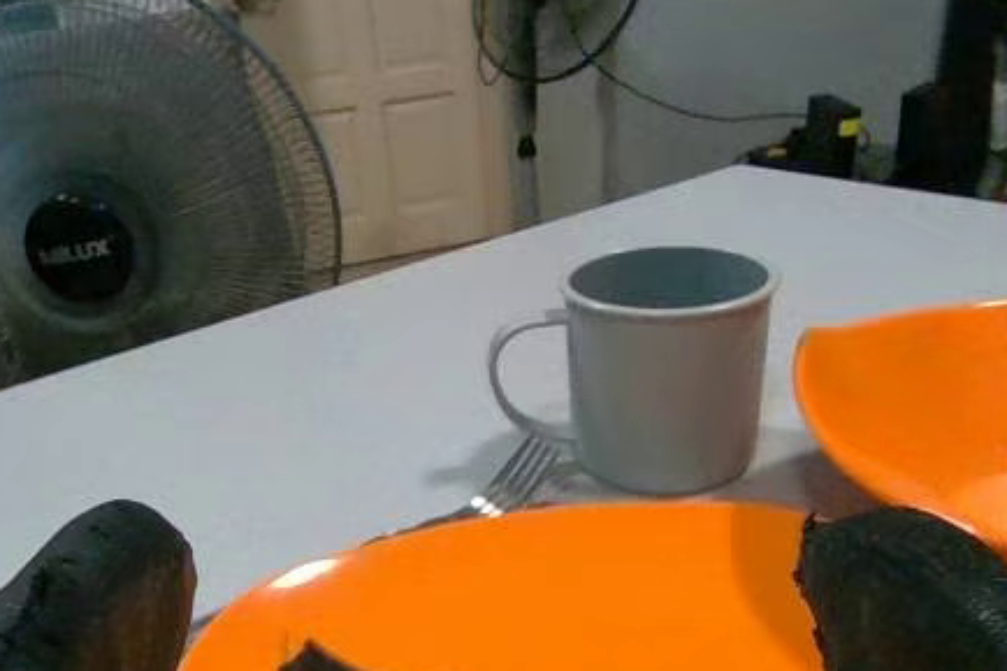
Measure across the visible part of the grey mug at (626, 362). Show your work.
True size ~ 9.8 cm
Edge pixels: (609, 479), (643, 249)
Size in pixels = sqrt((643 - 609)**2 + (479 - 249)**2) = 232 px
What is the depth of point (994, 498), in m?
0.332
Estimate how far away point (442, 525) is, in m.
0.333
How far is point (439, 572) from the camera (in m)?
0.316
